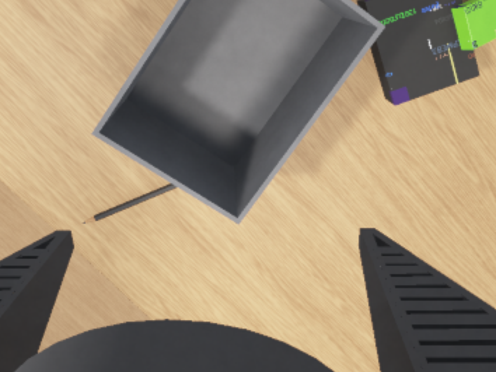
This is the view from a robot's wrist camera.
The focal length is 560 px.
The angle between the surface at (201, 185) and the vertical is 0 deg.
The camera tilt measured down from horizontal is 69 deg.
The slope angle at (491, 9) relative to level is 23 deg.
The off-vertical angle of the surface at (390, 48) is 90 deg.
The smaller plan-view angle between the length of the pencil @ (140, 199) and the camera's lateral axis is 23 deg.
